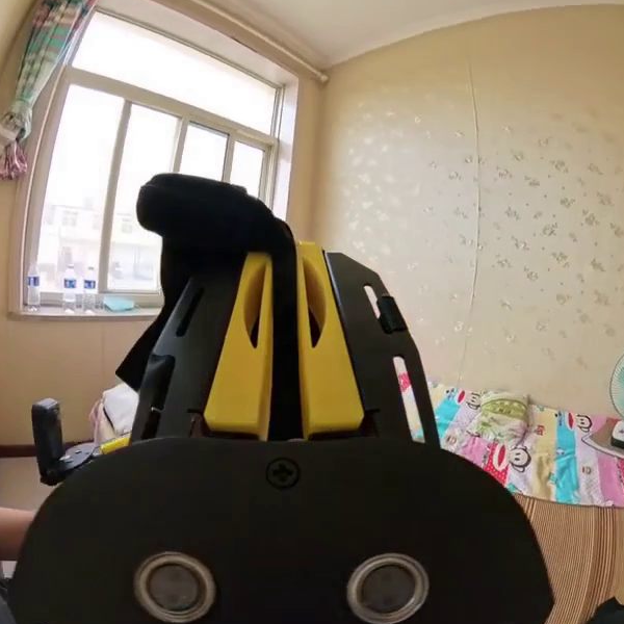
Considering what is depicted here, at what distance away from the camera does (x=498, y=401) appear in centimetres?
137.6

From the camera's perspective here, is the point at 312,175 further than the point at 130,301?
Yes

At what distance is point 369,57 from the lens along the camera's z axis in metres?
1.775

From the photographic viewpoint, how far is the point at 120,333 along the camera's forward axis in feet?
4.625

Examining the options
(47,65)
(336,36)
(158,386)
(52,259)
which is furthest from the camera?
(336,36)

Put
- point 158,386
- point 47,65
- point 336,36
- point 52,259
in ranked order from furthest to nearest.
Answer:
point 336,36, point 52,259, point 47,65, point 158,386

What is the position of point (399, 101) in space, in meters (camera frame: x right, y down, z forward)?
(0.695, -1.478, 1.702)

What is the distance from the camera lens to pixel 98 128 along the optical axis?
1.125 metres

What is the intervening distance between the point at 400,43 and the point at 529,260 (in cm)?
187.0

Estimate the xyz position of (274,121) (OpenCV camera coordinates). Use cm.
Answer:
(-29.7, -159.5, 208.1)

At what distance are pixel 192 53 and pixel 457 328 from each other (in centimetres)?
259.3

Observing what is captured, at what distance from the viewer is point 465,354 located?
1.646 meters

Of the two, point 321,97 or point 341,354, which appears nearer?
point 341,354

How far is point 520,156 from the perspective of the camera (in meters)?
1.296

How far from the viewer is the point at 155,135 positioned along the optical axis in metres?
1.416

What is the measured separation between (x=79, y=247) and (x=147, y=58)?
130.8 centimetres

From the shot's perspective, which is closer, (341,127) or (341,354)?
(341,354)

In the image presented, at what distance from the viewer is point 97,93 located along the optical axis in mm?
1036

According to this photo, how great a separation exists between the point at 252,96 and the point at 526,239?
2.246m

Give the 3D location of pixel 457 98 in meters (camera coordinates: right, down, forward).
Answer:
(1.016, -1.324, 1.445)

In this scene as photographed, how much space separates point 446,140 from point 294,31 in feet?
5.060

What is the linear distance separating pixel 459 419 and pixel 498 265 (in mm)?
858

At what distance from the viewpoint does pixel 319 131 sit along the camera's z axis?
2183 millimetres
